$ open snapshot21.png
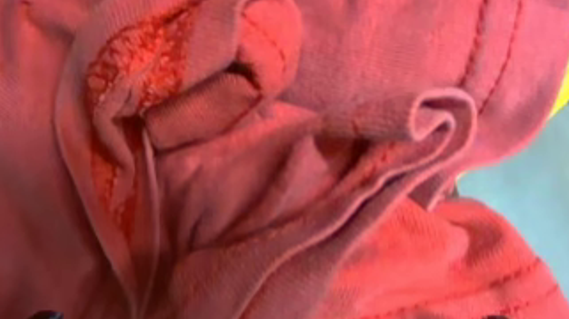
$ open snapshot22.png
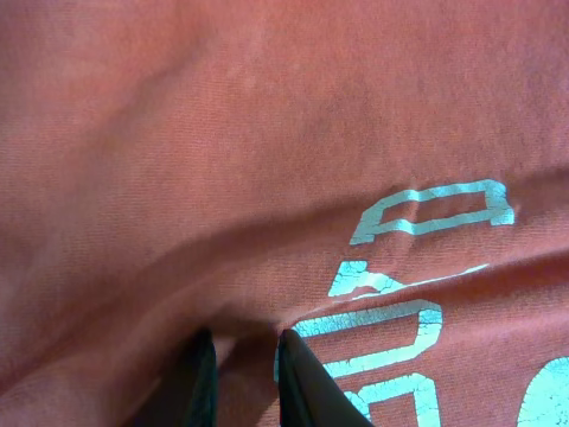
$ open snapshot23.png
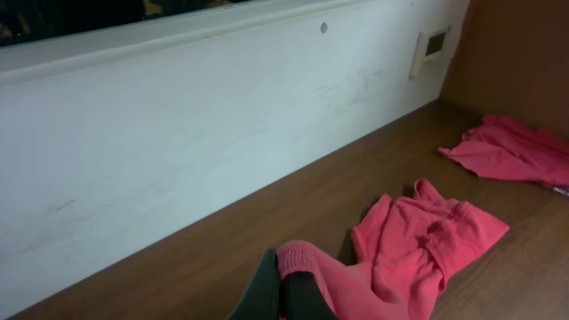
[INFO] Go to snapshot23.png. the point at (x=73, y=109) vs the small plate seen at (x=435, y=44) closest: The point at (x=73, y=109).
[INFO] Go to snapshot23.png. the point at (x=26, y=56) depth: 0.36 meters.
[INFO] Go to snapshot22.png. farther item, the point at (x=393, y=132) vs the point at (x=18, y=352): The point at (x=393, y=132).
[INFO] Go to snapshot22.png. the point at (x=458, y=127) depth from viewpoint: 0.12 meters.
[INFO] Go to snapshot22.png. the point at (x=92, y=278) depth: 0.10 meters.
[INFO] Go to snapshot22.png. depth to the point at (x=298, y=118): 0.12 meters.
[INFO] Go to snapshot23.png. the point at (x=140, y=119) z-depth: 0.45 meters.
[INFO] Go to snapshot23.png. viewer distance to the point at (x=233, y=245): 0.57 meters.
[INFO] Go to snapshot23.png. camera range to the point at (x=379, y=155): 0.77 meters.
